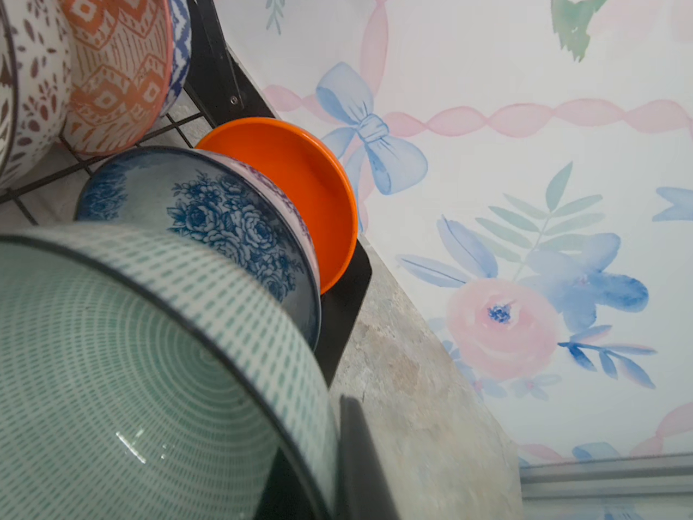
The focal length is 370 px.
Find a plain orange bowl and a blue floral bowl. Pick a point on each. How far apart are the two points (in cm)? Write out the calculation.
Plain orange bowl: pixel (274, 146), depth ≈ 21.4 cm
Blue floral bowl: pixel (172, 189), depth ≈ 15.1 cm
Offset in the image plane ≈ 4.2 cm
Depth offset = 21.4 - 15.1 = 6.3 cm
Total distance = √(offset in the image plane² + depth offset²) = √(4.2² + 6.3²) = 7.6 cm
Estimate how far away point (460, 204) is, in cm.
39.0
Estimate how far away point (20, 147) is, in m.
0.120
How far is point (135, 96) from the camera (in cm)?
21.5
